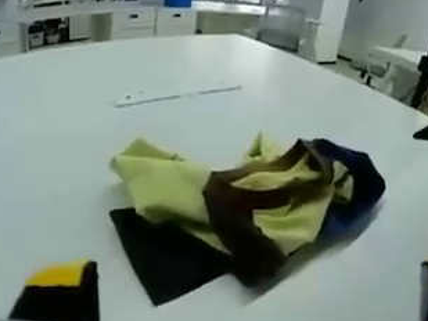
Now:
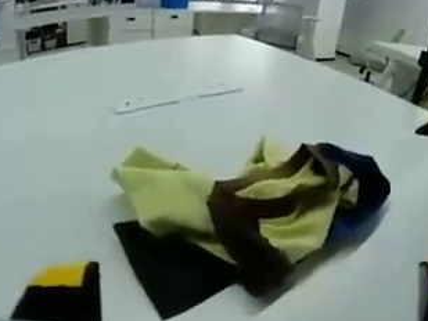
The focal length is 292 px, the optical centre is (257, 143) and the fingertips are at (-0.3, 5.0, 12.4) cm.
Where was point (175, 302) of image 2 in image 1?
[168, 289]
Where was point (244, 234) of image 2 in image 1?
[238, 225]
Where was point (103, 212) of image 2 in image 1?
[100, 201]
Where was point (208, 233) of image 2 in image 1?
[203, 222]
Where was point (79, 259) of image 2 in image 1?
[78, 259]
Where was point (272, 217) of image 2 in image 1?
[266, 209]
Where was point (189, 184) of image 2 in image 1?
[185, 175]
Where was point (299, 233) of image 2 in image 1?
[293, 225]
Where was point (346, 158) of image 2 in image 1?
[342, 154]
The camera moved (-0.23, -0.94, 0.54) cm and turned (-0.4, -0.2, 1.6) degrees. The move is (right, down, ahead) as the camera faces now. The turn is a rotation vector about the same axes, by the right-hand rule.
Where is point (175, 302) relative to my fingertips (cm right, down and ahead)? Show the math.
In image 1: (168, 289)
Lens distortion: too large to triangulate
Depth ≈ 20.9 cm
Right of the camera ≈ -6.9 cm
Down from the camera ≈ 13.2 cm
From the fingertips = (right, down, depth) - fingertips = (-6.9, 13.2, 20.9) - (-0.3, 5.0, 12.4) = (-6.6, 8.2, 8.5) cm
Between the fingers? no
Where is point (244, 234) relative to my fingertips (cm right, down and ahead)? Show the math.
In image 1: (238, 225)
Lens distortion: too large to triangulate
Depth ≈ 24.4 cm
Right of the camera ≈ -1.2 cm
Down from the camera ≈ 7.9 cm
From the fingertips = (right, down, depth) - fingertips = (-1.2, 7.9, 24.4) - (-0.3, 5.0, 12.4) = (-0.9, 2.9, 12.0) cm
Between the fingers? no
